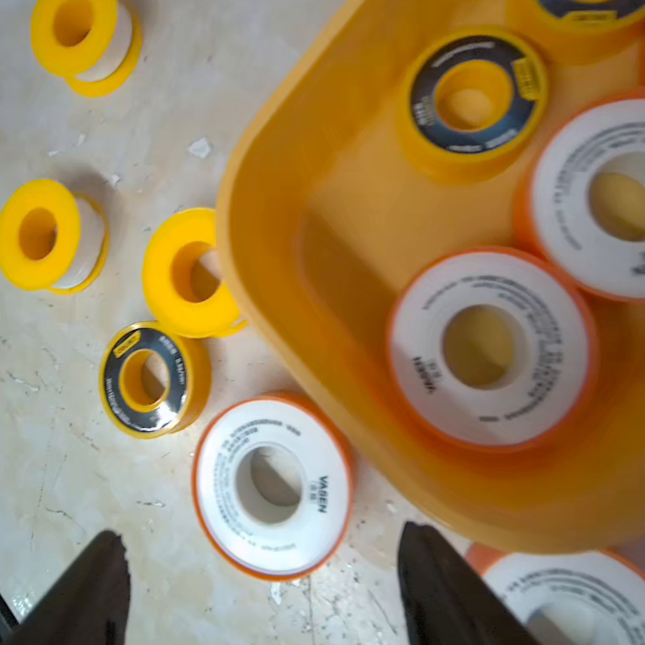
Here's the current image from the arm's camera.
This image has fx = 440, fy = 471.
Compared with the fingertips, the yellow sealing-tape roll near [51, 241] sits off to the side by 0.126 metres to the left.
The separation between the fingertips and the orange-rimmed VASEN tape roll near [642, 205] measures 0.181 metres.
Only counting the approach direction, the yellow sealing-tape roll near [51, 241] is forward of the fingertip plane by 0.182 metres.
